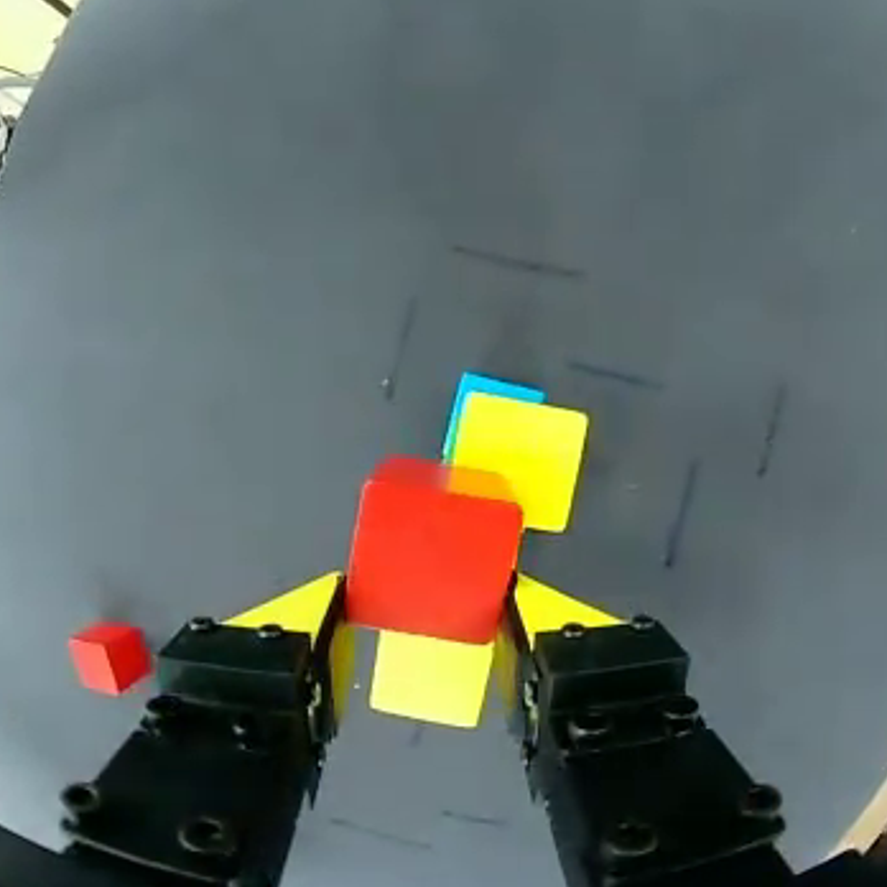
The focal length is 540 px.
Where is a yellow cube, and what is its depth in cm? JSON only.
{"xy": [531, 442], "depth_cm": 12.7}
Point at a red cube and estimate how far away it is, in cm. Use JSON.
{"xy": [110, 651], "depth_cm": 21.3}
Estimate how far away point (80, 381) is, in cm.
25.1
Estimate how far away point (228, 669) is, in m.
0.063
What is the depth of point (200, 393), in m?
0.237
